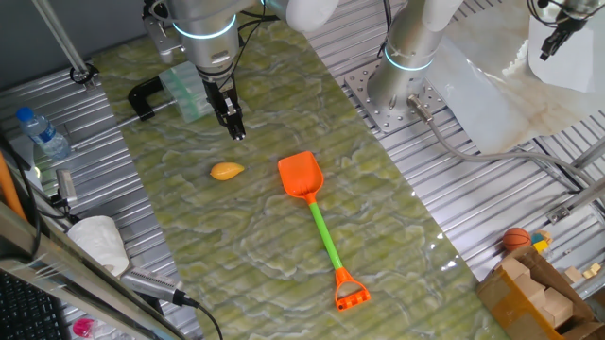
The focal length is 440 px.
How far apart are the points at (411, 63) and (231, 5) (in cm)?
54.5
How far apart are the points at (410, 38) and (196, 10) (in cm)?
54.9
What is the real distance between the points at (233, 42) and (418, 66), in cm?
53.1
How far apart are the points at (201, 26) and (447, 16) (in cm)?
56.2
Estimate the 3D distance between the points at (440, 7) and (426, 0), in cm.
3.2
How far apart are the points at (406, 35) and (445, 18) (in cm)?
9.2
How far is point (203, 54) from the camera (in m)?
0.711
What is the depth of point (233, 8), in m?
0.681
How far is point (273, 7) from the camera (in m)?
0.642
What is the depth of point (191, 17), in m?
0.640
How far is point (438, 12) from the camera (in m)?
0.909
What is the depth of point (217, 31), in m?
0.677
